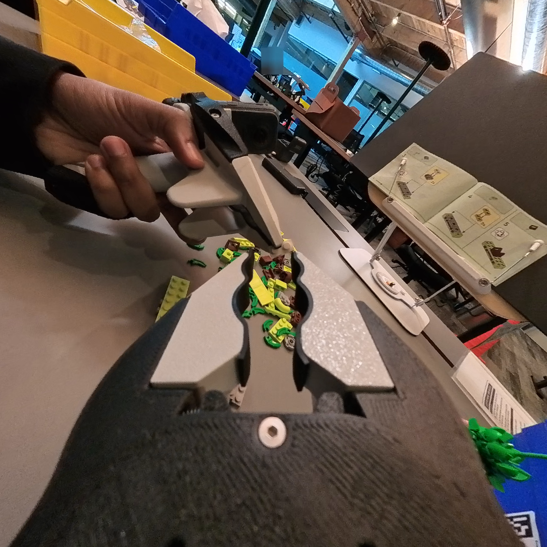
Measured from the camera, the closer of pixel (244, 173) and pixel (323, 528) is pixel (323, 528).
The camera sees pixel (390, 277) at a depth of 562 millimetres.
Pixel (522, 202) has a depth from the camera of 340 millimetres.
